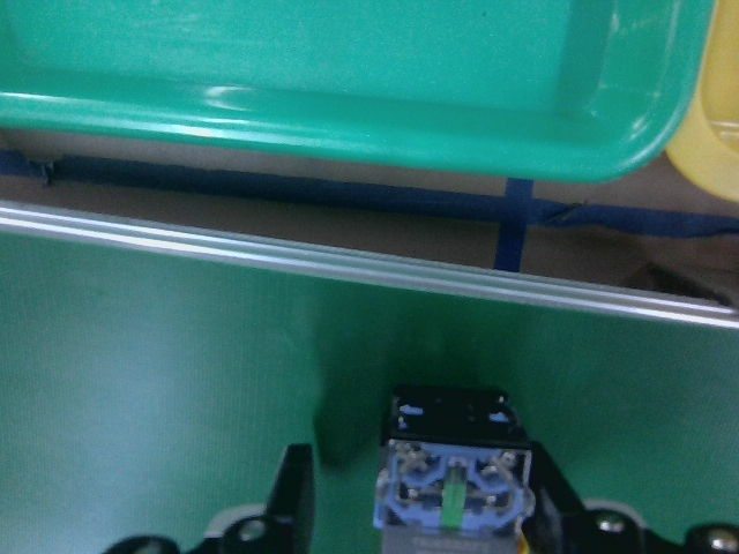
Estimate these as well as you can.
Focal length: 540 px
From the viewpoint of this photo, pixel (210,233) is 0.153 meters away.
Looking through the camera, pixel (239,217) is about 0.208 meters away.
The camera sees pixel (374,436) at a depth of 0.151 meters.
Pixel (390,156) sits 0.170 meters from the camera.
Measured from the camera, pixel (640,511) is 0.153 meters away.
